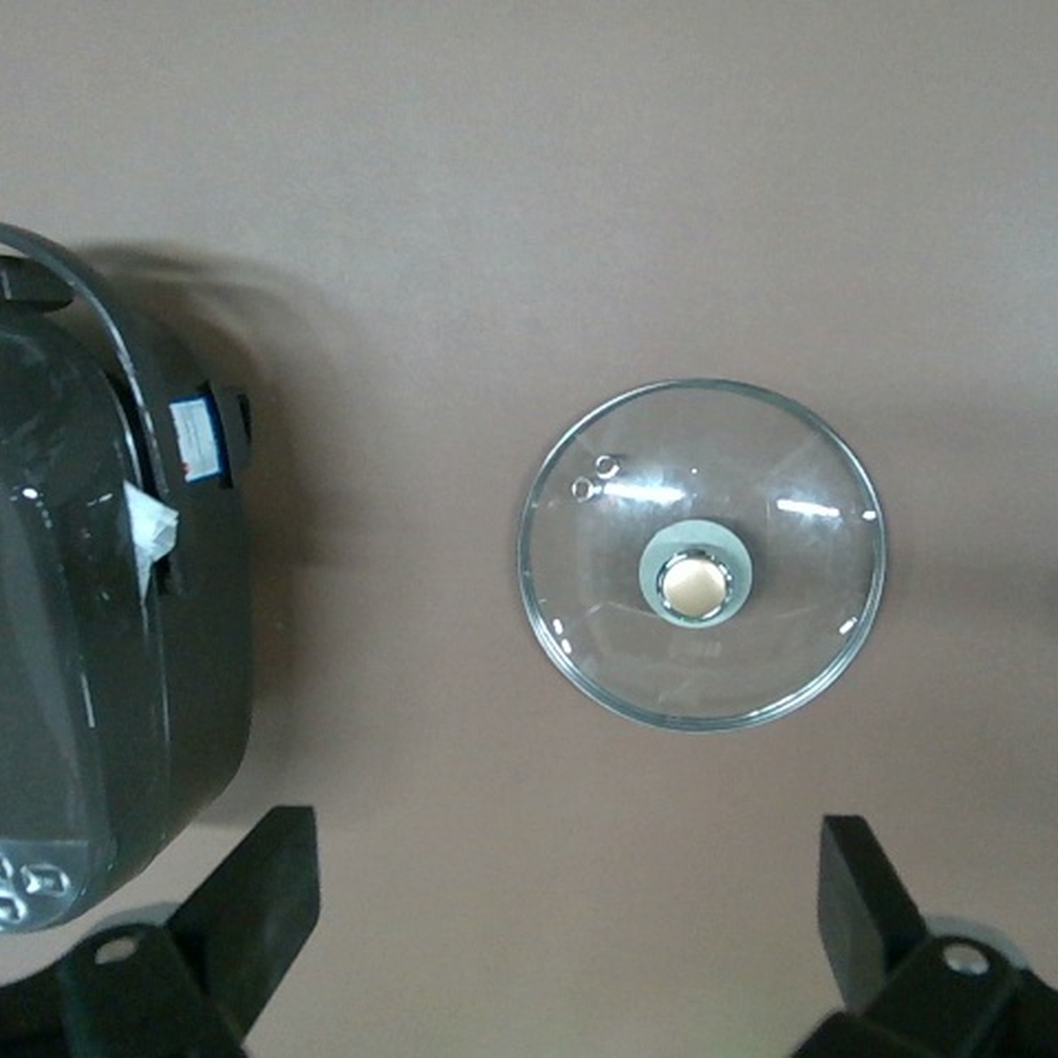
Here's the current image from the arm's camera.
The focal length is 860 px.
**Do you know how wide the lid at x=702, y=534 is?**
about 240 mm

